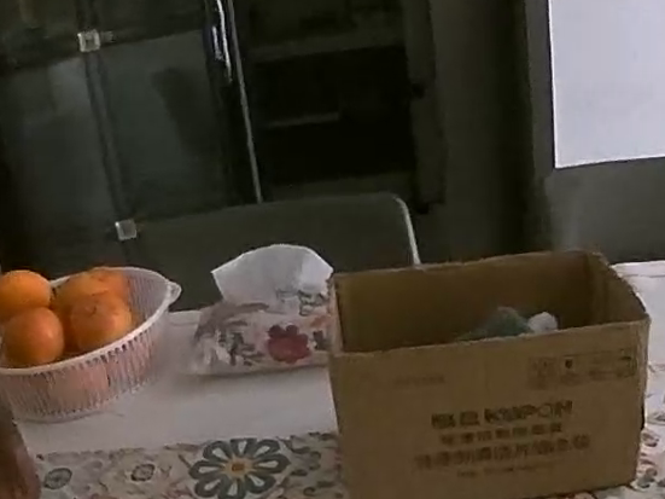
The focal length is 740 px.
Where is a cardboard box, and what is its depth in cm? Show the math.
Location: (441, 418)
Opposite edges: (333, 398), (646, 364)
Apparent span = sqrt((646 - 333)^2 + (398 - 364)^2) = 315 px
Actual span: about 22.6 cm
Distance = focal length * actual span / apparent span = 740 * 22.6 / 315 = 53.1 cm
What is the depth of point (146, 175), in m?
1.790
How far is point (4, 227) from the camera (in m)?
1.811
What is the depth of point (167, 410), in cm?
73.6
